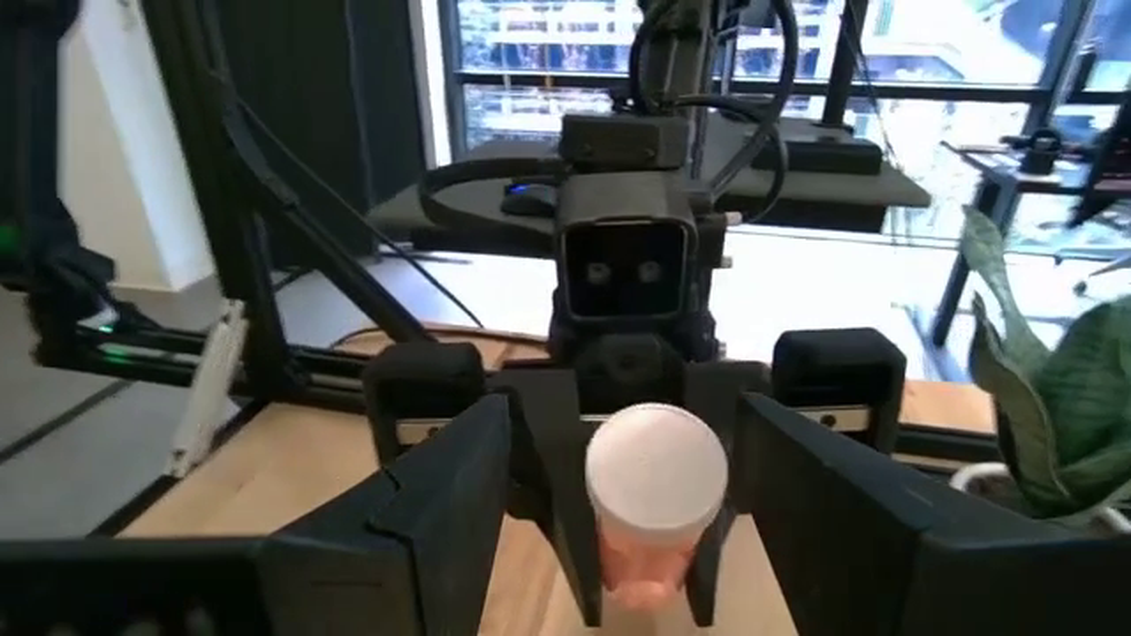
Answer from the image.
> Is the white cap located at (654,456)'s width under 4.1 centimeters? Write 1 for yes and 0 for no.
1
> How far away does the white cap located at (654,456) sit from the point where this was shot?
Estimated at 10.5 centimeters.
